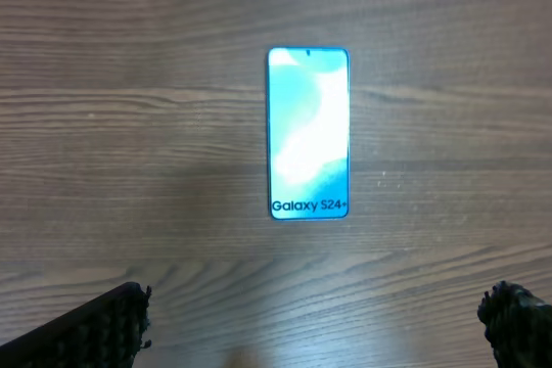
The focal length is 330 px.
1. How far is the phone from me, looking through this camera?
Approximately 0.307 m.
